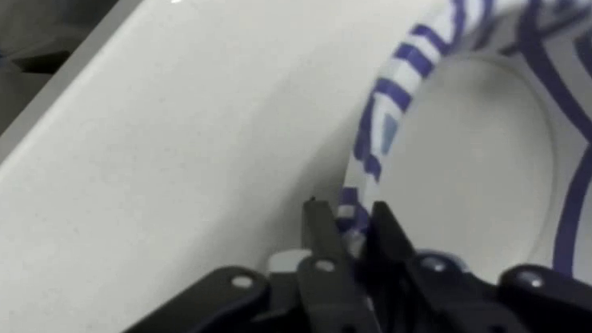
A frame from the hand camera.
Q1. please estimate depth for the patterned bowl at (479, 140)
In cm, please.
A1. 23.1 cm.

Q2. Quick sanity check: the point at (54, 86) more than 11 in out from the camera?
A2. No.

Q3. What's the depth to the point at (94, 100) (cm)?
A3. 15.6 cm.

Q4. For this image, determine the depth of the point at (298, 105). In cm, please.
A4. 18.8 cm.

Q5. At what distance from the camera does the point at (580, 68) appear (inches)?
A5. 8.4 in.

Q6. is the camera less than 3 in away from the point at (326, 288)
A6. No.

